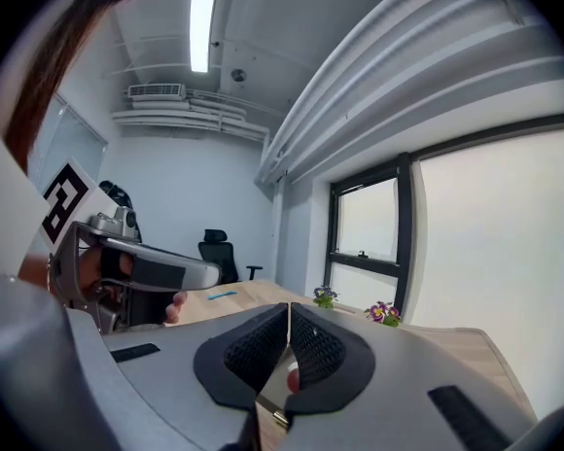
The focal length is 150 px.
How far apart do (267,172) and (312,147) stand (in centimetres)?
84.7

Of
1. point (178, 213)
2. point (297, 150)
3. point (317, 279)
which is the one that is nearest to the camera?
point (297, 150)

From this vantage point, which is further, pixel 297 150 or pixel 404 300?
pixel 297 150

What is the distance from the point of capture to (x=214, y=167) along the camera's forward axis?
7.502 feet

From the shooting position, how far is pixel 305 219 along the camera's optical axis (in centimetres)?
171.7

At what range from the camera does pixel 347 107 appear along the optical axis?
0.783 metres

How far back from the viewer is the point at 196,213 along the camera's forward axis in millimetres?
2160

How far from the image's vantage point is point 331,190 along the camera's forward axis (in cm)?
171.6

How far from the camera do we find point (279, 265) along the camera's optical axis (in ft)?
7.154

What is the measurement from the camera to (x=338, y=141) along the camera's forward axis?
4.023 feet

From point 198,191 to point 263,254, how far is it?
4.863 feet

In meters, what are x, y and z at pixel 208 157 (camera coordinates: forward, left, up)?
(2.258, 1.248, 1.154)

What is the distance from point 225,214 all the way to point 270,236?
32.67 inches

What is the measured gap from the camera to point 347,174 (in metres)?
1.432

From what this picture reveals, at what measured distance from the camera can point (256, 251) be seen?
2.445 metres

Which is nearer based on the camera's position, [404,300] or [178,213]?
[404,300]

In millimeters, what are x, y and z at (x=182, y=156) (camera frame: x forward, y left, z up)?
(2114, 1683, 1184)

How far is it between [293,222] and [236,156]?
5.059 feet

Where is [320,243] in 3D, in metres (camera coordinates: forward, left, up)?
(1.635, -0.440, -0.205)

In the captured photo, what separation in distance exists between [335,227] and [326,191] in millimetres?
448

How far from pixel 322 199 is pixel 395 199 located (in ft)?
2.667

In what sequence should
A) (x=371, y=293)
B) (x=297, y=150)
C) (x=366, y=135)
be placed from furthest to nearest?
1. (x=297, y=150)
2. (x=371, y=293)
3. (x=366, y=135)

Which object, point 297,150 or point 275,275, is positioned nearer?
point 297,150
